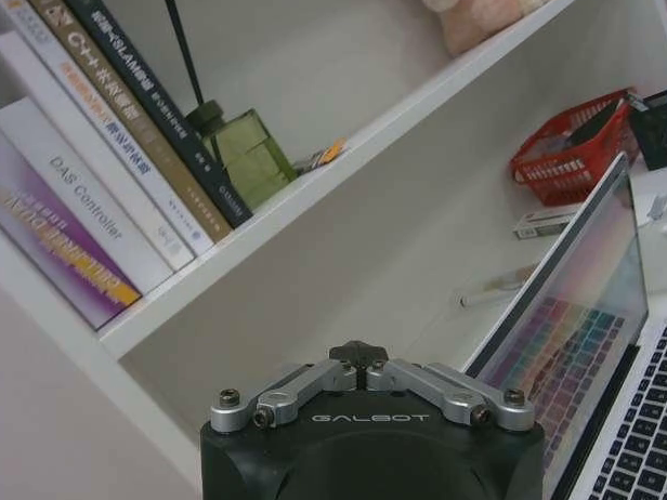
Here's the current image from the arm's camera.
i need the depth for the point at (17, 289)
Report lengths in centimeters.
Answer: 25.7 centimeters.
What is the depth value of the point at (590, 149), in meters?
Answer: 0.712 meters.
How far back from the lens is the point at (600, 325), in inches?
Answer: 14.9 inches.
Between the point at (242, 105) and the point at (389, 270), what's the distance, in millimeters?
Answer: 336 millimeters.
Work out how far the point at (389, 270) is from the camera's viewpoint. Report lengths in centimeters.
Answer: 69.8 centimeters.
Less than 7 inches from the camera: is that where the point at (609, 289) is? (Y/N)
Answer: N.
